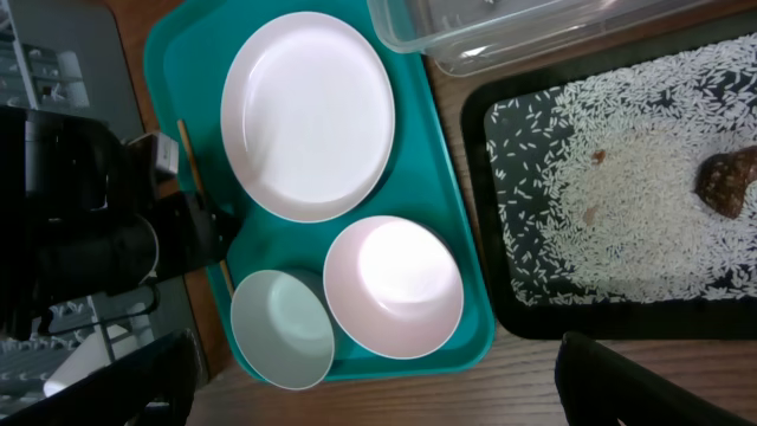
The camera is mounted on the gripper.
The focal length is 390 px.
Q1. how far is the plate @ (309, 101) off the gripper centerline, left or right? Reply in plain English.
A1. The off-center distance of the plate @ (309, 101) from the gripper centerline is 0.063 m to the left.

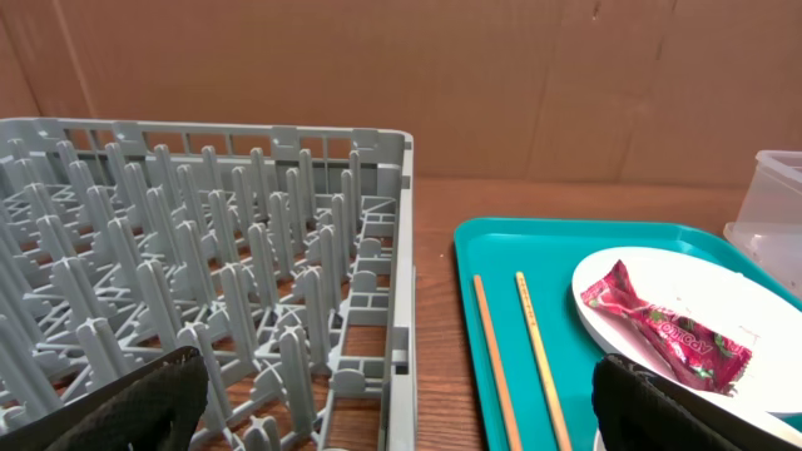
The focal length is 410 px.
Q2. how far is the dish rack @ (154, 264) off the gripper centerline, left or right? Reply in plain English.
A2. The off-center distance of the dish rack @ (154, 264) from the gripper centerline is 0.152 m to the left.

